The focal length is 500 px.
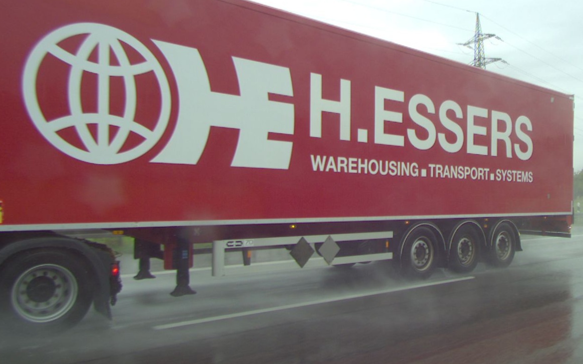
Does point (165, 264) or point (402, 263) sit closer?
point (165, 264)

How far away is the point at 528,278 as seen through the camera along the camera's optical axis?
27.1ft

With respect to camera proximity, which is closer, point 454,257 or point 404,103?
point 404,103

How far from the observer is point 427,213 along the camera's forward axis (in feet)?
28.3

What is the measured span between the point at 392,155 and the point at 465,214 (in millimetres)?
2184

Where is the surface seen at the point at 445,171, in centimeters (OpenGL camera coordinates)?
(286, 20, -893)

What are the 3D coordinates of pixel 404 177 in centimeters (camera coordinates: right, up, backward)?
(193, 7, -825)

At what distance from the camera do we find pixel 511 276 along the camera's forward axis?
8245 mm

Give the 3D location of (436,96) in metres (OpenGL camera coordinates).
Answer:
(2.65, 1.50, -8.81)

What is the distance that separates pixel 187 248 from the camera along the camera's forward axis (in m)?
8.18

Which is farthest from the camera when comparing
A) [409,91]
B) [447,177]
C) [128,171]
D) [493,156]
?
[493,156]

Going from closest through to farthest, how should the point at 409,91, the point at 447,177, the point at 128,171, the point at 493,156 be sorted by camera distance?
the point at 128,171
the point at 409,91
the point at 447,177
the point at 493,156

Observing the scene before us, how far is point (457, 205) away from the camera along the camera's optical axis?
29.9ft

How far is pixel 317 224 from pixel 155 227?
232 centimetres

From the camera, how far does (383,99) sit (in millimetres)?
8117

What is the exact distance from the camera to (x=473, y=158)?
9.40 meters

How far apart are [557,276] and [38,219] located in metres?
8.00

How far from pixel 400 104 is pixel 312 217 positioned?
2584 mm

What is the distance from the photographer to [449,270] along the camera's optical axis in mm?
9000

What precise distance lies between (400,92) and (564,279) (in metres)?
4.25

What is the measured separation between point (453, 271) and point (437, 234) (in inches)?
34.0

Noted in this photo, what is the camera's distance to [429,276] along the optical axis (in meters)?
8.68
